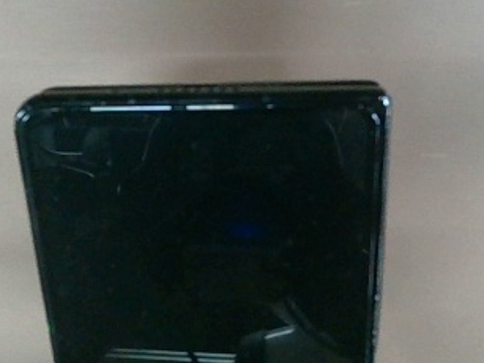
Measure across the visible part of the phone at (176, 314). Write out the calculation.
True size ≈ 7.0 cm
Edges: (48, 314), (377, 314)
Size in the image = 377 − 48 = 329 px
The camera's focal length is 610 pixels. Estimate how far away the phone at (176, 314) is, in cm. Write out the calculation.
Distance from the camera = focal length × true size ÷ size in the image = 610 × 7.0 ÷ 329 = 13.0 cm
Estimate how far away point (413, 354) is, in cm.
23.7
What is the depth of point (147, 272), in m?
0.125
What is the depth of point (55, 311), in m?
0.129
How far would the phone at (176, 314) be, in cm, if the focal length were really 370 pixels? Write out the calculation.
Distance from the camera = focal length × true size ÷ size in the image = 370 × 7.0 ÷ 329 = 7.9 cm
